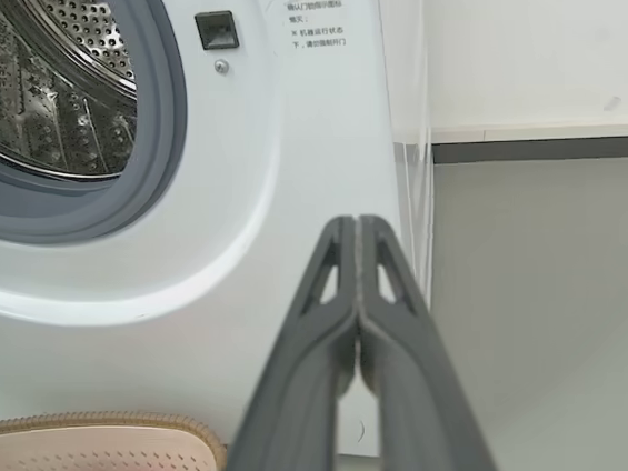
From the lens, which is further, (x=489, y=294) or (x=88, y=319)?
(x=489, y=294)

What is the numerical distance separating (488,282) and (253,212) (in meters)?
0.491

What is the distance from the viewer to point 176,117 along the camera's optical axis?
37.3cm

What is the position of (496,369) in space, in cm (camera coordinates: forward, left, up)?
(67.4, -22.7, -16.6)

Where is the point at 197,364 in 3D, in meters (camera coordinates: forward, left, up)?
(0.527, 0.108, -0.120)

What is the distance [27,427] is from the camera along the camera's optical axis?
1.811 ft

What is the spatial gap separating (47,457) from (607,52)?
93.3 centimetres

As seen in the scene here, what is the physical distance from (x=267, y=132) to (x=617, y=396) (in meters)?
0.522

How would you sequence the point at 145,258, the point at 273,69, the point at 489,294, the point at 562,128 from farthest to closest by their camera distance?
1. the point at 562,128
2. the point at 489,294
3. the point at 145,258
4. the point at 273,69

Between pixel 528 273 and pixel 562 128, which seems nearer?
pixel 528 273

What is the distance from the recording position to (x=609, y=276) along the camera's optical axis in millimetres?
744

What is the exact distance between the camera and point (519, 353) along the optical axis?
0.684 meters

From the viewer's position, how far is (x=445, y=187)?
983 mm

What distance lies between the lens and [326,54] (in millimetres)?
298

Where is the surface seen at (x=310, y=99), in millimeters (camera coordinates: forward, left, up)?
(319, 2, 81)

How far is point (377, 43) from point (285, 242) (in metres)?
0.164

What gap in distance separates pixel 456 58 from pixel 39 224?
0.695 meters

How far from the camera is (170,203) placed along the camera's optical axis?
0.429m

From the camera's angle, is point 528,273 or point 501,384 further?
point 528,273

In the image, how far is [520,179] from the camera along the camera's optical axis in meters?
0.953

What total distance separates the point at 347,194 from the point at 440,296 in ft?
1.535

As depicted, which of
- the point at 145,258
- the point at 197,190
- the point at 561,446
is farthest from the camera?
the point at 561,446

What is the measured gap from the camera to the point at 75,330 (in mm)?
529
